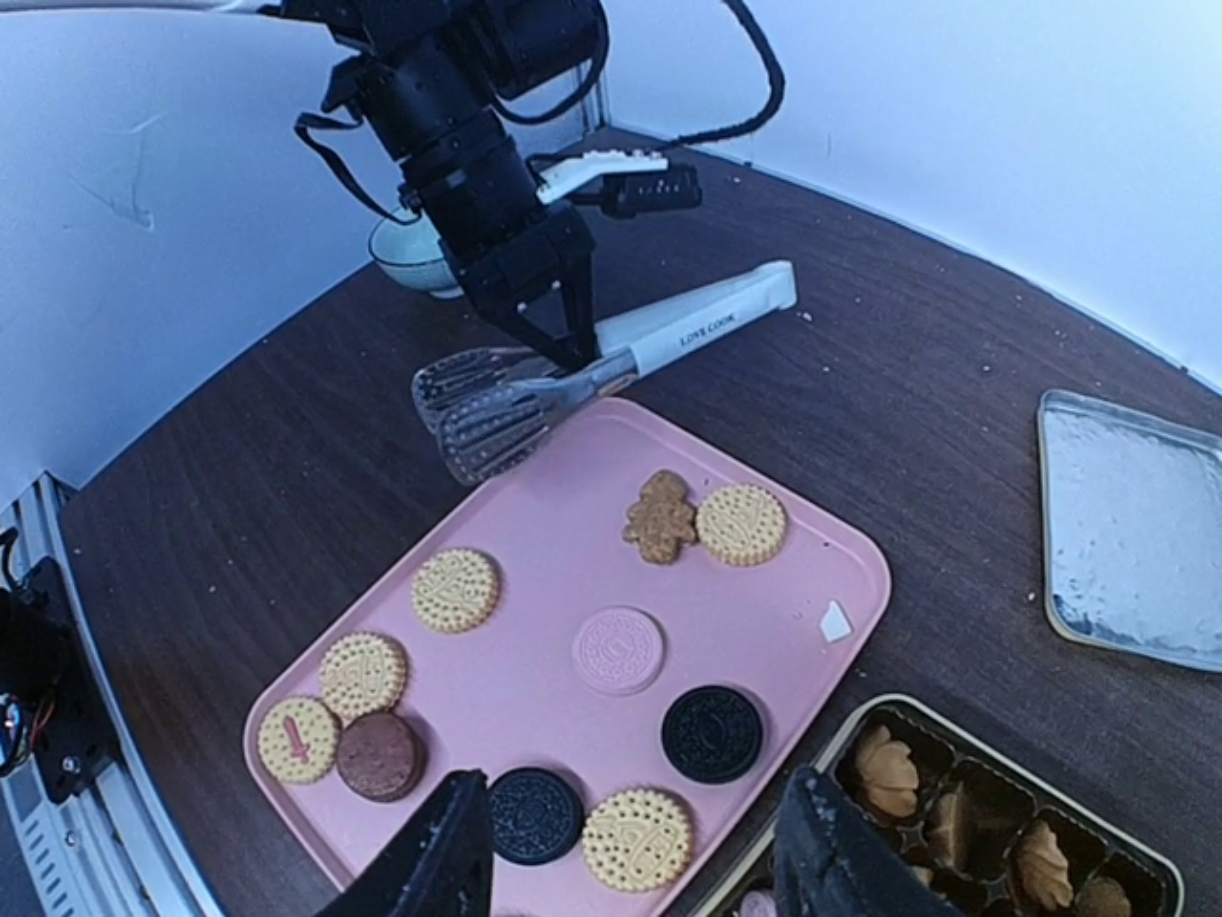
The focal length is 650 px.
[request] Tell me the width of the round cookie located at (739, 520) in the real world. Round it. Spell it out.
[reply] five centimetres
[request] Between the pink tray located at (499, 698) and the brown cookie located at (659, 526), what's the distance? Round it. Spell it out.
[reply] twelve centimetres
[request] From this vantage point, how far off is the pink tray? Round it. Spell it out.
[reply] thirty centimetres
